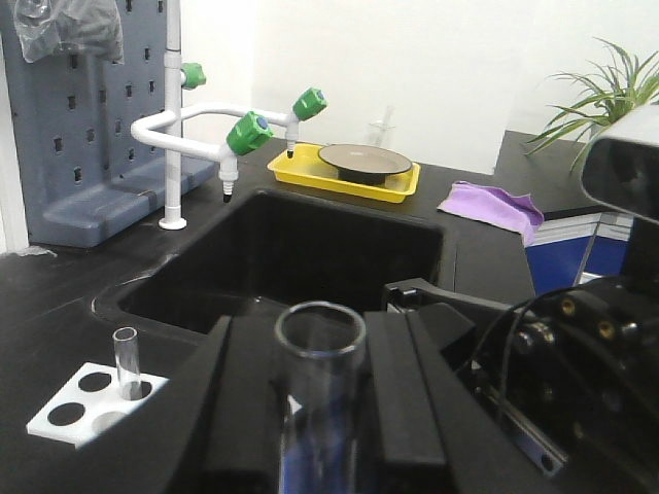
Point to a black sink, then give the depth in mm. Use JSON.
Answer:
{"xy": [310, 248], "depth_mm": 1072}

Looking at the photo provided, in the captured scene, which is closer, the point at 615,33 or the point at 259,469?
the point at 259,469

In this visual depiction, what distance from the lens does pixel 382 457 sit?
0.077 m

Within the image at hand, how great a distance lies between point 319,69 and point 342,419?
1.345 m

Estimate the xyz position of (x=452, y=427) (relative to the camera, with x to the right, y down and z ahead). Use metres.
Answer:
(0.022, 0.033, 0.082)

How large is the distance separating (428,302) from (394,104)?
117.3 centimetres

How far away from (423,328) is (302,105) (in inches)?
30.11

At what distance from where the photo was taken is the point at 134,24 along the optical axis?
863mm

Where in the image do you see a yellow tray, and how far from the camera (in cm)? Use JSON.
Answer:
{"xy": [325, 181], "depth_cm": 111.3}

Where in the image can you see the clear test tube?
(320, 345)

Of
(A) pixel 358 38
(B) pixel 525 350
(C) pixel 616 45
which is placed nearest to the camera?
(B) pixel 525 350

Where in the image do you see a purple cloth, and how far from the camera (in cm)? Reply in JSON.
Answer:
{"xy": [493, 202], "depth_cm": 111.6}

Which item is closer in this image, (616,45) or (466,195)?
(466,195)

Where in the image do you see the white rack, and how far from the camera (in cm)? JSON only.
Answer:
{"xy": [77, 407], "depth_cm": 37.2}

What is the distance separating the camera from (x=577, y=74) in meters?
2.006

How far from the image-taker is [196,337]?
605 mm

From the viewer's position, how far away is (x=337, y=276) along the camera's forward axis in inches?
42.32

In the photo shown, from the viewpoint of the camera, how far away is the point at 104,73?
2.686 ft

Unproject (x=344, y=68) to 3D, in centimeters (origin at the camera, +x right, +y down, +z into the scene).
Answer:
(7.1, -41.9, 134.9)

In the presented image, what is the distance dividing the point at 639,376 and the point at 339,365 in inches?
4.91

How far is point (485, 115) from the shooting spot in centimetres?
130.7

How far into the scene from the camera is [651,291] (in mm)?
189
